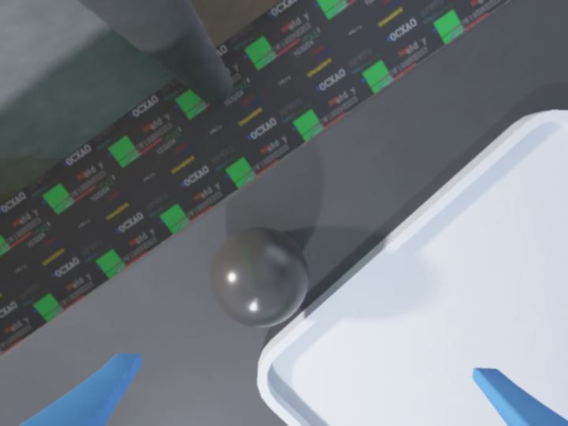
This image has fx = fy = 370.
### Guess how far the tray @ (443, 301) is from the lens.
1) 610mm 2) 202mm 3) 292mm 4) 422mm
3

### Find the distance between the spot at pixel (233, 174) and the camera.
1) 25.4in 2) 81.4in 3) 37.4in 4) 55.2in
3

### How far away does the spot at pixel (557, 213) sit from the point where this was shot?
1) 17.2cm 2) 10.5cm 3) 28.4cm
3

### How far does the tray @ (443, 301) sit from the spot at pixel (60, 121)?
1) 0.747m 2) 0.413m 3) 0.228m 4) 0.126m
1

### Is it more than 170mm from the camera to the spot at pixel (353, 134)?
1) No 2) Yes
2

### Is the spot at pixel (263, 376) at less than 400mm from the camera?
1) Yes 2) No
1

